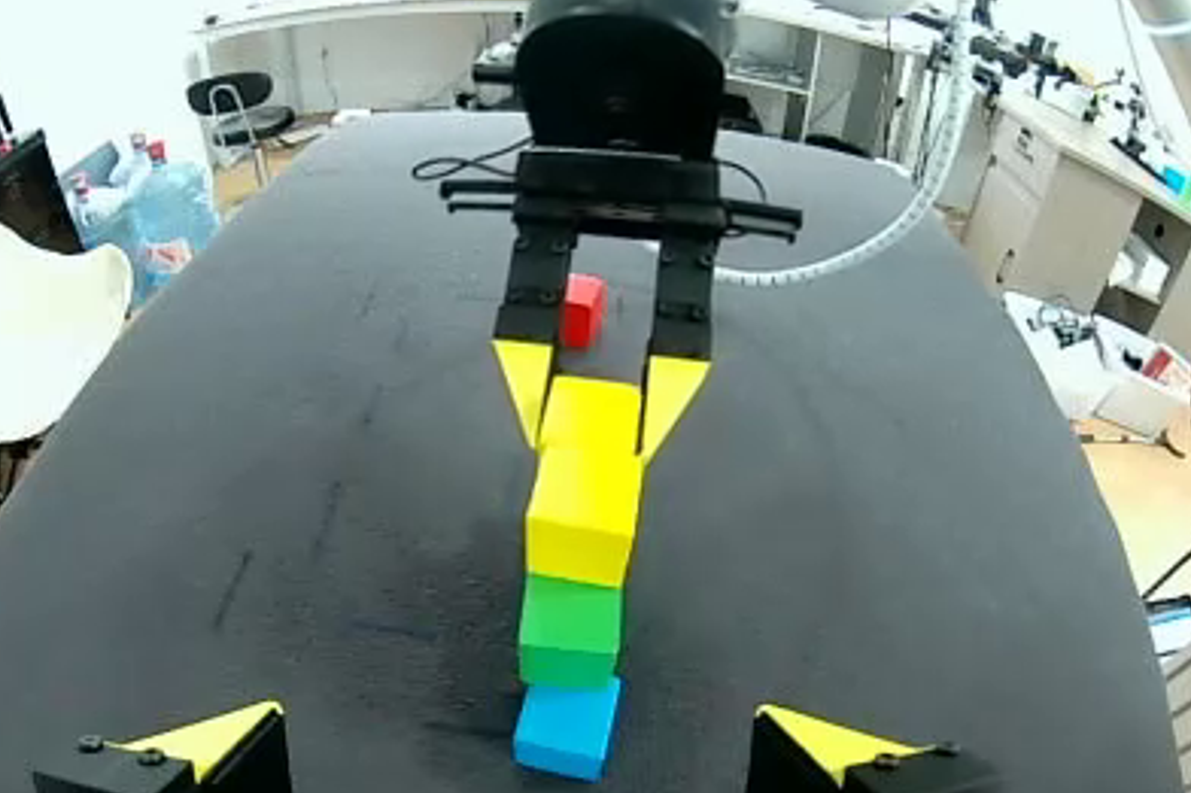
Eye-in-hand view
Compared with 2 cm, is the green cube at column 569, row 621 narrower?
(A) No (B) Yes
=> A
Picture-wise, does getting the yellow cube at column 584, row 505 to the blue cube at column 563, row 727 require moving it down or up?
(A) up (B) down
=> B
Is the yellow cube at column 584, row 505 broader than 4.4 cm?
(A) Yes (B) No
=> B
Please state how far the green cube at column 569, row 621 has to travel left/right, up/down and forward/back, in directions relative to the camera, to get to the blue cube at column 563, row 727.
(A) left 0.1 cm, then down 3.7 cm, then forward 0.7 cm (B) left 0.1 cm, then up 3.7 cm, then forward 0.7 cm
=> A
